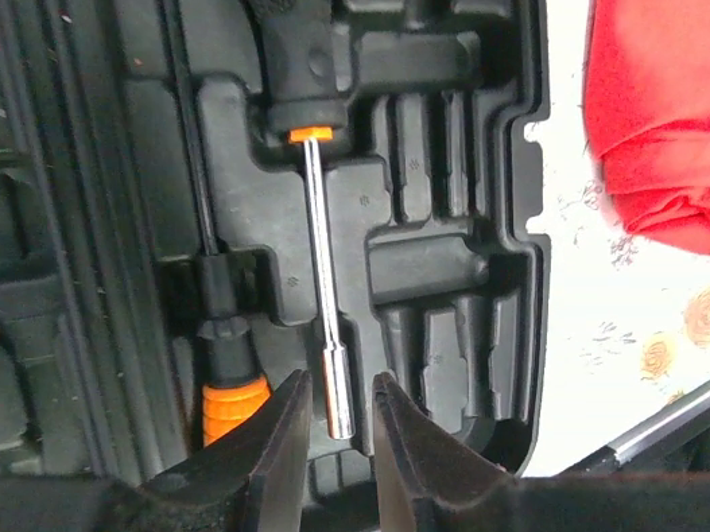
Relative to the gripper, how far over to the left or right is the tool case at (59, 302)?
left by 8 centimetres
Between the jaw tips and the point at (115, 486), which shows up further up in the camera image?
the jaw tips
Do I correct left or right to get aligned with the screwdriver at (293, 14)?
left
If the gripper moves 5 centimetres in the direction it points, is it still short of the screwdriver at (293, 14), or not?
yes
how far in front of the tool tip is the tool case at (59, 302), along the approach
2 centimetres
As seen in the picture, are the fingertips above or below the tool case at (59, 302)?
below
